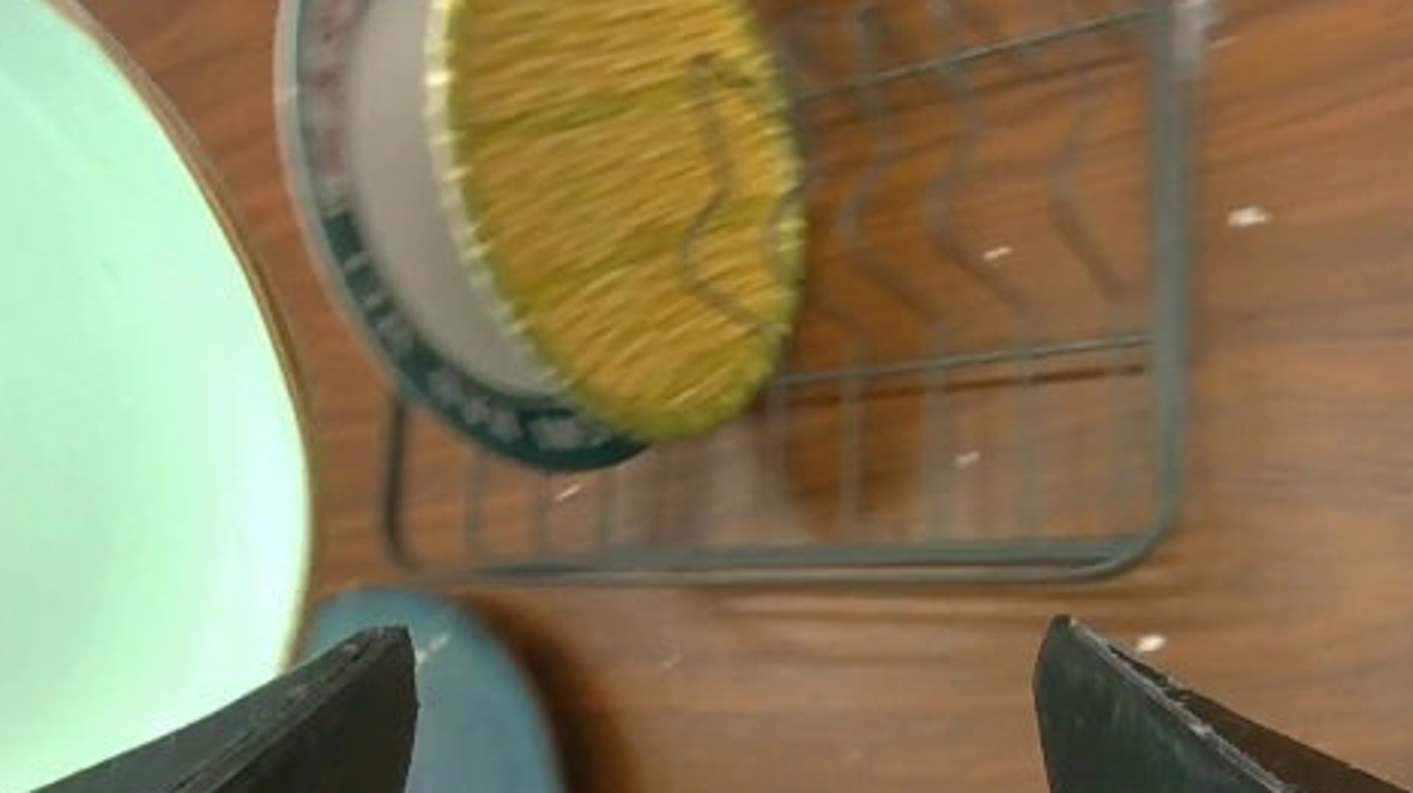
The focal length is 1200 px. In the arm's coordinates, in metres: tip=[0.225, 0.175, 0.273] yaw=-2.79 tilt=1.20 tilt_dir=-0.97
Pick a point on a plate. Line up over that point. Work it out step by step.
Plate: at (25, 491)
Going straight down, the gripper lands at: (1182, 746)
Offset right in the picture ≈ -0.131 m
Offset up in the picture ≈ 0.035 m
Picture right, in the arm's axes = (cos(yaw), sin(yaw)) = (cos(-2.79), sin(-2.79)) = (-0.939, -0.344)
Picture up, in the arm's axes = (-sin(yaw), cos(yaw)) = (0.344, -0.939)
Move = offset right × picture right + offset up × picture up = -0.131 × (-0.939, -0.344) + 0.035 × (0.344, -0.939) = (0.135, 0.012) m
Target = tip + move = (0.225, 0.175) + (0.135, 0.012) = (0.360, 0.187) m
Distance to move = √(0.135² + 0.012²) = 0.136 m
Lined up before the move (within 0.02 m)? 0.136 ≥ 0.02, so no
